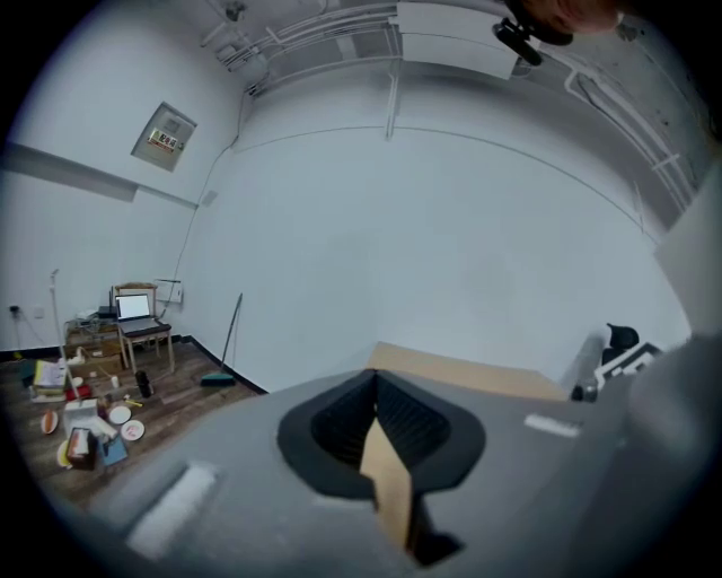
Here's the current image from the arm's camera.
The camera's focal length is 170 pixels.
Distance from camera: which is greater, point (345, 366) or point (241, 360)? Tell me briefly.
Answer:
Out of point (345, 366) and point (241, 360), the one further from the camera is point (241, 360).
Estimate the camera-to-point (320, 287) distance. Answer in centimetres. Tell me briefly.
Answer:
Point (320, 287) appears at a camera distance of 100.8 cm.
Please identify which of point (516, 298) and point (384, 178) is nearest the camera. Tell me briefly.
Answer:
Looking at point (516, 298) and point (384, 178), what sits nearer the lens is point (516, 298).
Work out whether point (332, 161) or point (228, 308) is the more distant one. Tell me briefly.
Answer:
Between point (228, 308) and point (332, 161), the one that lies farther from the camera is point (228, 308).
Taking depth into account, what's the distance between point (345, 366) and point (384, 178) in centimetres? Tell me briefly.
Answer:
Measured point to point, point (345, 366) and point (384, 178) are 116.6 cm apart.
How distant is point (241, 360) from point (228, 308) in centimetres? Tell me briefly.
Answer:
The Euclidean distance from point (228, 308) to point (241, 360) measures 44.4 cm.
